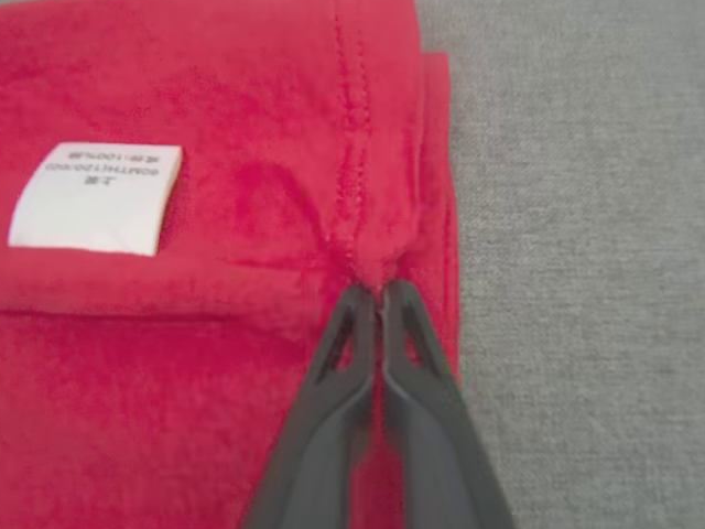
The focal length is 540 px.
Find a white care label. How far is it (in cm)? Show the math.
Position in the image: (99, 197)
Edge pixels: (22, 191), (168, 201)
Size in the image = √((168 - 22)² + (201 - 191)²) = 146 px
Actual size ≈ 2.9 cm
Distance = focal length × actual size / size in the image = 540 × 2.9 / 146 = 10.7 cm
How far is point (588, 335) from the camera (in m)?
0.11
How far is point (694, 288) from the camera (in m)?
0.11
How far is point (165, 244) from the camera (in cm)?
10.5
